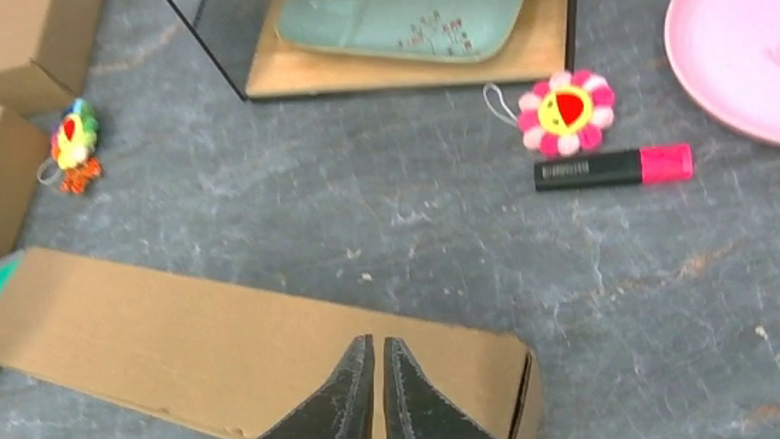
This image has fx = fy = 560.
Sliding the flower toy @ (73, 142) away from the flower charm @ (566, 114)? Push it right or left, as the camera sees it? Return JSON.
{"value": "left"}
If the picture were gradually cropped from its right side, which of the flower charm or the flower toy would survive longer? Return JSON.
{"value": "the flower toy"}
